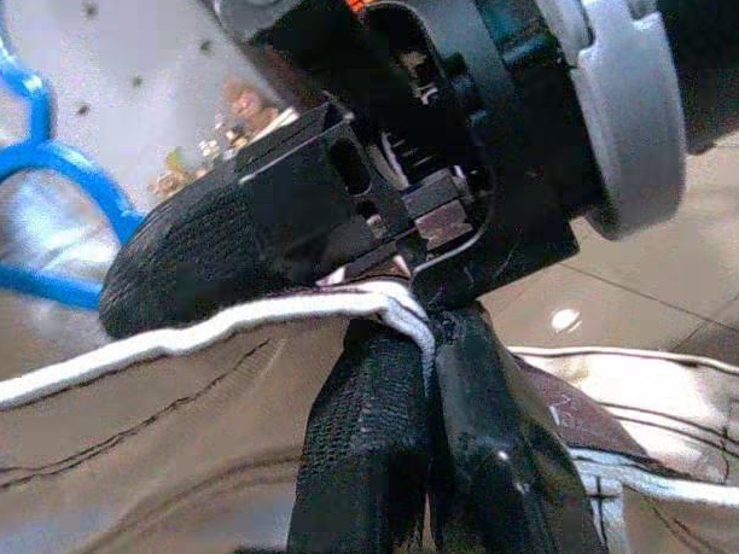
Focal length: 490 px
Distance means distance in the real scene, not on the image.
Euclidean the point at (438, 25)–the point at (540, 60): 16 millimeters
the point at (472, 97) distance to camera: 75 millimeters
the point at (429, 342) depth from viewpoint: 72 millimeters
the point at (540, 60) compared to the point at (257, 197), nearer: the point at (540, 60)
